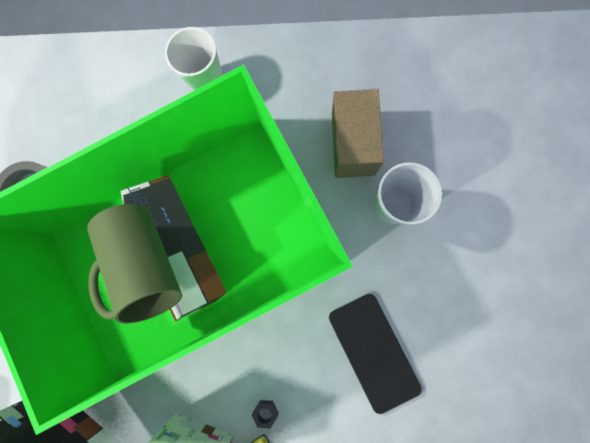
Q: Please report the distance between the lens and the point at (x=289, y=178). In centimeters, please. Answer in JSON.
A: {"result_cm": 60.8}
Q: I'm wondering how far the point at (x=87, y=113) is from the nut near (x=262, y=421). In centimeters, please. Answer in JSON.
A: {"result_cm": 54.6}
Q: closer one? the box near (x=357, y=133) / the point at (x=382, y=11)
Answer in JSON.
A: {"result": "box near (x=357, y=133)"}
